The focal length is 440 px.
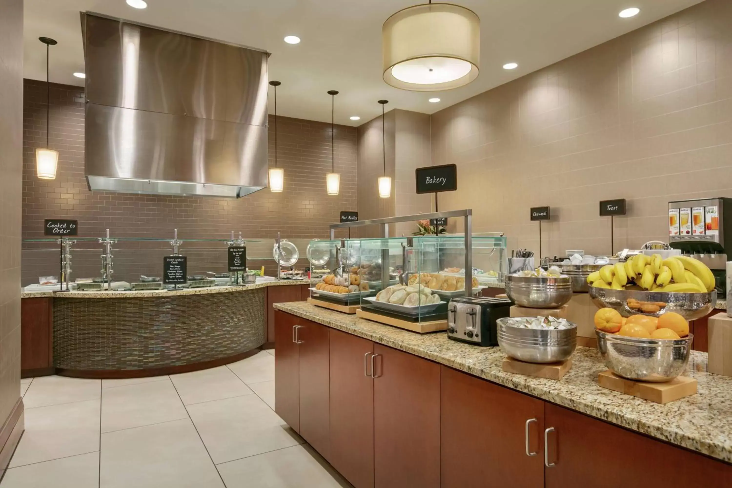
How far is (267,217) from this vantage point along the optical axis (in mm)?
7980

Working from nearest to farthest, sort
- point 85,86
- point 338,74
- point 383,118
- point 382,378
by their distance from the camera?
point 382,378, point 85,86, point 338,74, point 383,118

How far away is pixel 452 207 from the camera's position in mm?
7797

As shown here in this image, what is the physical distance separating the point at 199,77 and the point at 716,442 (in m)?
5.46

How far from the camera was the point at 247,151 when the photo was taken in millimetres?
5402

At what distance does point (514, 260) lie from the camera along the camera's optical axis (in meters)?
4.61

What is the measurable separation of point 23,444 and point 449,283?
9.97 ft

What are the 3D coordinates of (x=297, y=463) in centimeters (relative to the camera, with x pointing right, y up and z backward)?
(-42, -135, -271)

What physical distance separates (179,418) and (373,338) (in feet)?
7.00

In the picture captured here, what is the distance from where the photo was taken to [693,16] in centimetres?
461

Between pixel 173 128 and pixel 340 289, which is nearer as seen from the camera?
pixel 340 289

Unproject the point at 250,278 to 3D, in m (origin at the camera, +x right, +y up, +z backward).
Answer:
(-1.46, -0.44, -5.55)

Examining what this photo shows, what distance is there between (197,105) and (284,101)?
2.57m

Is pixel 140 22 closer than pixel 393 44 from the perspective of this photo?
No

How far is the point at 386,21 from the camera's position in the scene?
225cm

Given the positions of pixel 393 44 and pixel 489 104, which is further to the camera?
pixel 489 104

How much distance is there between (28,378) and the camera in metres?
4.46

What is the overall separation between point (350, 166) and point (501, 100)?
128 inches

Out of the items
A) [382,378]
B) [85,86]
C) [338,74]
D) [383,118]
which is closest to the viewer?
[382,378]

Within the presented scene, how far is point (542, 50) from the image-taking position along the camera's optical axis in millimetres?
5641

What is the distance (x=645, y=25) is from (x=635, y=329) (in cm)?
526

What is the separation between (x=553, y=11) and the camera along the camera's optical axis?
4.71 metres

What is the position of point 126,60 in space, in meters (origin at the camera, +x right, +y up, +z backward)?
(-2.56, 1.96, -4.70)
